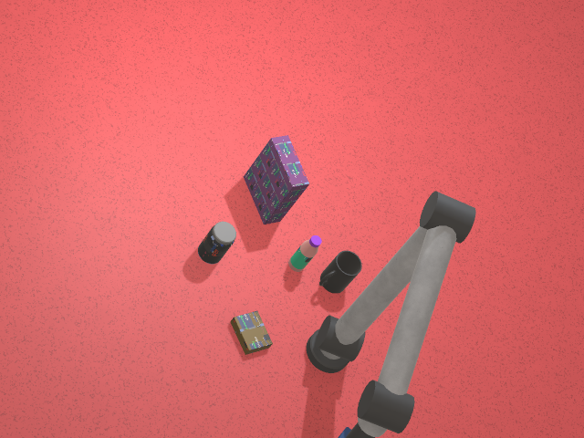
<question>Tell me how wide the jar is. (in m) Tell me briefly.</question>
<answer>About 0.07 meters across.</answer>
